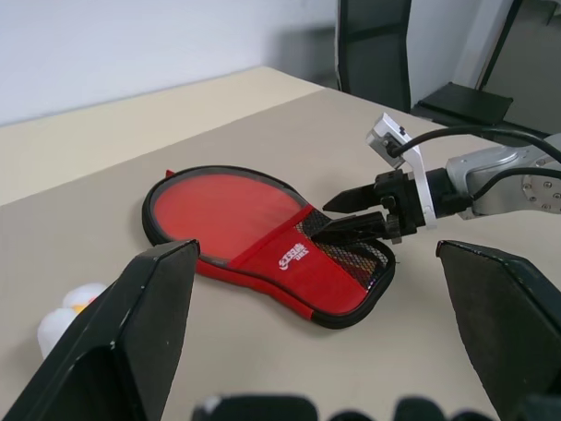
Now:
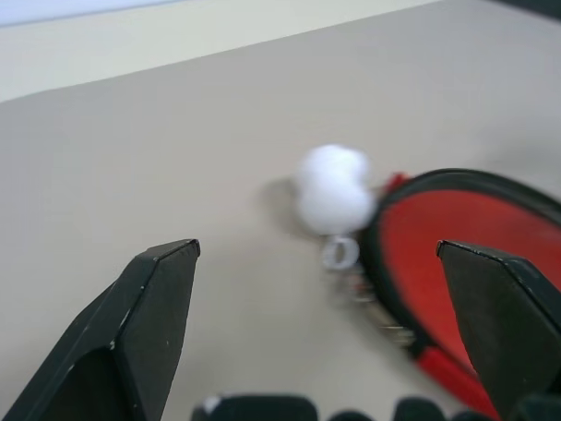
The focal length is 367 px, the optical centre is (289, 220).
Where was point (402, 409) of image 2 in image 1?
on the gripper
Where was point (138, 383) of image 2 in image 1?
on the gripper
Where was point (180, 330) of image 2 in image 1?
on the gripper
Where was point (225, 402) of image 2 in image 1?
on the gripper
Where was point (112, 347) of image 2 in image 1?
on the gripper
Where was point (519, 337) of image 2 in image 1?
on the gripper
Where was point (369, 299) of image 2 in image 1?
hidden
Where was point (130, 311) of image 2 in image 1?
on the gripper
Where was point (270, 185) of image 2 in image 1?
hidden
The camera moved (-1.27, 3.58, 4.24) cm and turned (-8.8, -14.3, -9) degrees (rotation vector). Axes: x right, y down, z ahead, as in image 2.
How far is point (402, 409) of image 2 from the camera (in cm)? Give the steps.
In image 1: it moves with the camera, so can't triangulate
Estimated depth ≈ 5.6 cm
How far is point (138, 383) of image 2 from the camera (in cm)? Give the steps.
In image 1: it moves with the camera, so can't triangulate
Estimated depth ≈ 6.4 cm
